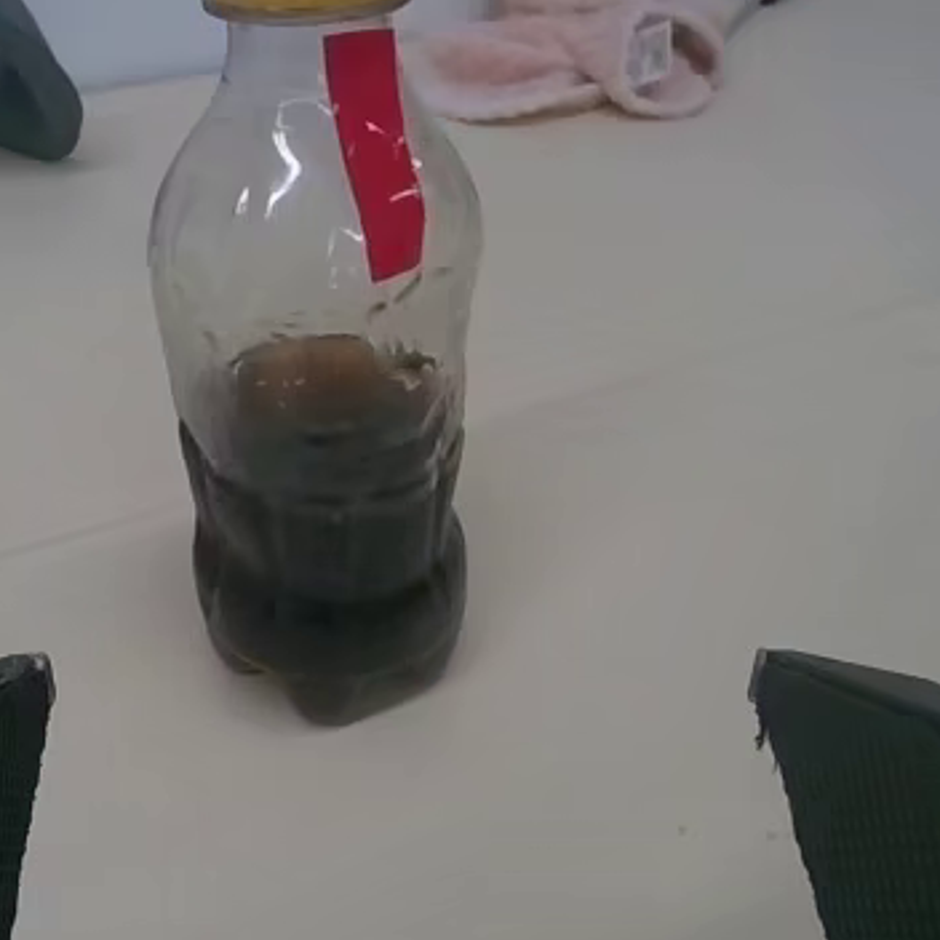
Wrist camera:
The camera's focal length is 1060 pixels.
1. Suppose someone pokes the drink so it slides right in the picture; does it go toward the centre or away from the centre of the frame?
Toward the centre
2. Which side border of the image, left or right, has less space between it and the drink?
Left
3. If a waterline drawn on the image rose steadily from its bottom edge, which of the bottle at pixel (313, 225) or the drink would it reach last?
The bottle
